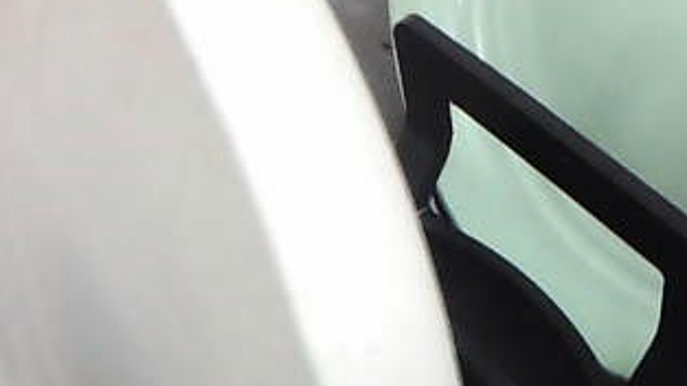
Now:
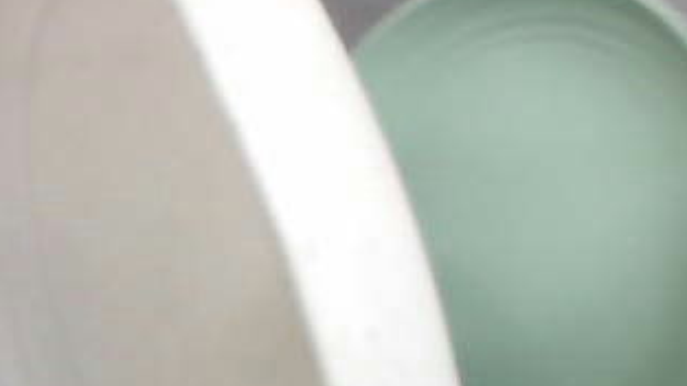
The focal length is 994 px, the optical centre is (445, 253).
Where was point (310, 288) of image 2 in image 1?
moved
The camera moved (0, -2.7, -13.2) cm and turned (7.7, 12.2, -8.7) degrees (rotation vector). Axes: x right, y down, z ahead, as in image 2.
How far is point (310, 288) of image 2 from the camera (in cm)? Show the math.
In image 1: it moved, so can't triangulate
Depth by eye ~ 7.2 cm
